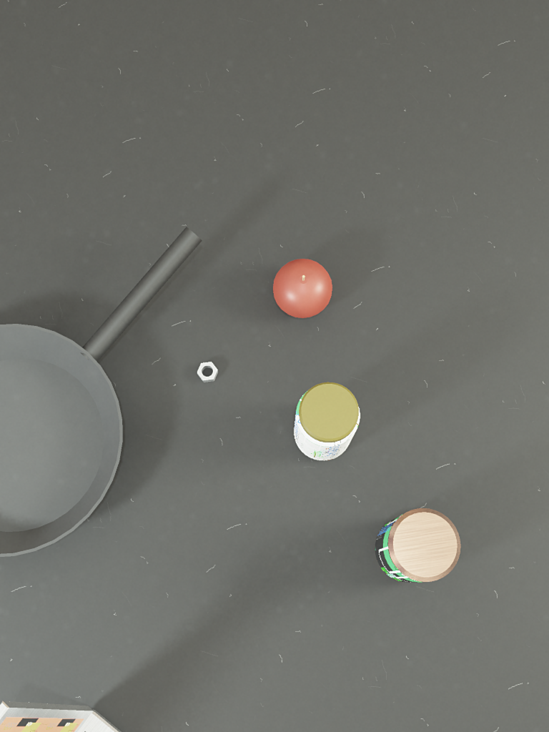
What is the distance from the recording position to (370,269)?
39.93 inches

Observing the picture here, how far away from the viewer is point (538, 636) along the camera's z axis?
3.025 ft

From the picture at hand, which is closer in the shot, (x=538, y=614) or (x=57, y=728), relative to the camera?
(x=57, y=728)

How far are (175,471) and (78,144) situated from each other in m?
0.398

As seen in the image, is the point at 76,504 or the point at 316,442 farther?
the point at 76,504

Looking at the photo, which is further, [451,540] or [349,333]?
[349,333]

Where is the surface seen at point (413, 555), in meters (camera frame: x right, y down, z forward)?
(0.126, 0.171, 0.822)

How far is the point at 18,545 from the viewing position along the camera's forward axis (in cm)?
91.3

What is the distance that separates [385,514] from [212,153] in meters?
0.453

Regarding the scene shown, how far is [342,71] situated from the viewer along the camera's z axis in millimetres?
1072

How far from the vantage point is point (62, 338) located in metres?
0.950

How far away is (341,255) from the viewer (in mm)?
1018

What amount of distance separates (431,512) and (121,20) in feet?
2.257

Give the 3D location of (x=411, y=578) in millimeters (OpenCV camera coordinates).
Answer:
(124, 192, 821)

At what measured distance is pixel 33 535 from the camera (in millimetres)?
927

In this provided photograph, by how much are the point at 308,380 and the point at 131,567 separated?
270 millimetres

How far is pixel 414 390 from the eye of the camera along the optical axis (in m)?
0.982

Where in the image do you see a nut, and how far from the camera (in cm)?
(206, 366), 98.2 cm
